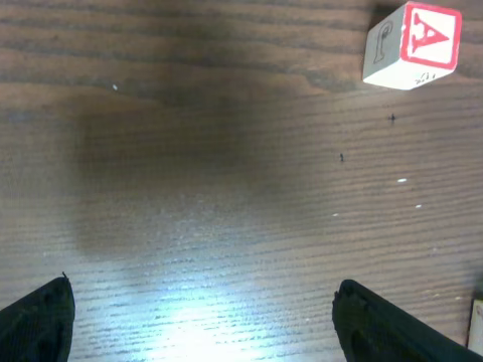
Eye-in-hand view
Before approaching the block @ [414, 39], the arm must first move 99 mm to the right and 65 mm up.
